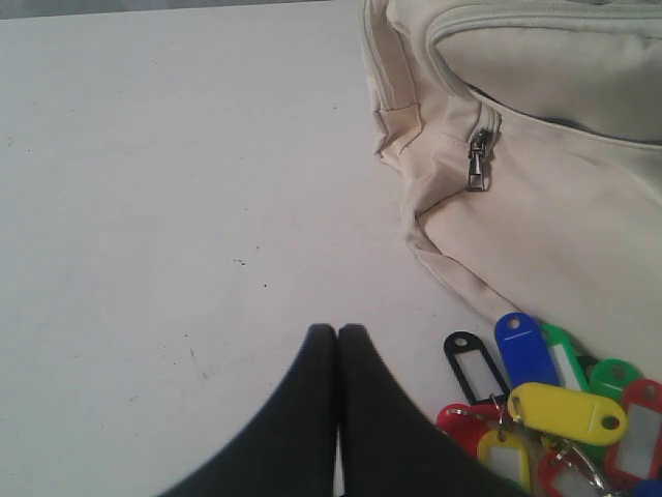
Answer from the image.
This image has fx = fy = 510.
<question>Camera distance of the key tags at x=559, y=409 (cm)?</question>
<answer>Maybe 22.0 centimeters.</answer>
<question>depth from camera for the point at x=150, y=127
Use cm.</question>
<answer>It's roughly 44.9 centimeters from the lens.</answer>
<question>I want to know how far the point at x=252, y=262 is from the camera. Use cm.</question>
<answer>Around 32.4 centimeters.</answer>
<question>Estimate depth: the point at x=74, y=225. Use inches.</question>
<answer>The camera is 14.1 inches from the point at x=74, y=225.</answer>
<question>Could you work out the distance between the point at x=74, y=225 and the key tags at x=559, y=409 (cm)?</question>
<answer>It's about 31.7 centimeters.</answer>
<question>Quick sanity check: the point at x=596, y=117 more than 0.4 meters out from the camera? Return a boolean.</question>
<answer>False</answer>
